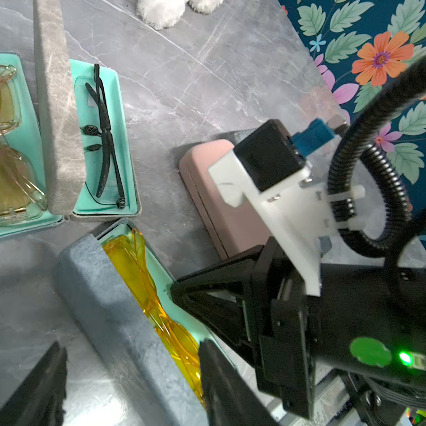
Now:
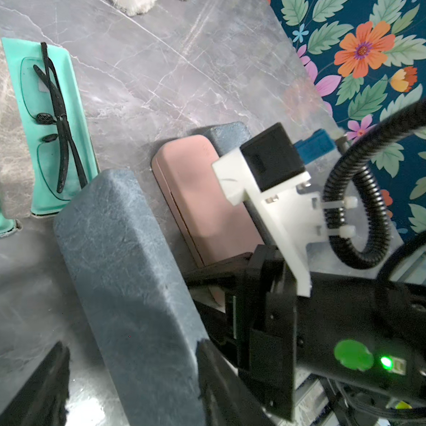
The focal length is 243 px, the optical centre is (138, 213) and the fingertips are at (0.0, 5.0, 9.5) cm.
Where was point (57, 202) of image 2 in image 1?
[95, 205]
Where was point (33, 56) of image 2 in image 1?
[85, 75]
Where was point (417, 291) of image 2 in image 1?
out of view
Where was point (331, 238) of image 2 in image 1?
[340, 231]
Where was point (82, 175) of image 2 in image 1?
[119, 180]
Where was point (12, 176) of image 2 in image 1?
[68, 174]
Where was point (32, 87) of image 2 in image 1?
[82, 102]
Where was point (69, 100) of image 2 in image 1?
[112, 113]
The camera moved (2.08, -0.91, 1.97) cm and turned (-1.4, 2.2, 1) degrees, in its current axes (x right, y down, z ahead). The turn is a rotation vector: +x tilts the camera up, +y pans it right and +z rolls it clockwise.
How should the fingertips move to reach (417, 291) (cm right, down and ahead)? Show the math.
Same point in image 1: out of view, so can't triangulate
Depth by eye ≈ 12.1 cm
Right of the camera ≈ 13.9 cm
Down from the camera ≈ 3.6 cm
Offset = (right, down, depth) - fingertips = (13.9, 3.6, 12.1) - (0.0, 5.0, 9.5) = (13.9, -1.4, 2.6) cm
Between the fingers? no
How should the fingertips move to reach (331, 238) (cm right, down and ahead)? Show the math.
Same point in image 1: (340, 231)
Lens distortion: small
Without the rotation = (340, 231) rotated by (1.4, -2.2, -1) degrees = (325, 221)
Parallax in y = 221 - 238 = -17 px
Pixels from centre = 221 - 213 = 8 px
Depth = (focal length * move down - pixels from centre * move ahead) / parallax = (243 * (-0.91) - 8 * 1.97) / (-17) = (-221.13 - 15.76) / (-17) = -236.89 / (-17) = 13.9 cm
Right of the camera = (x - centre x) * depth / focal length = (331 - 138) * 13.9 / 243 = 11.0 cm
Down from the camera = (y - centre y) * depth / focal length = (238 - 213) * 13.9 / 243 = 1.4 cm
Offset = (right, down, depth) - fingertips = (11.0, 1.4, 13.9) - (0.0, 5.0, 9.5) = (11.0, -3.6, 4.4) cm
Between the fingers? no
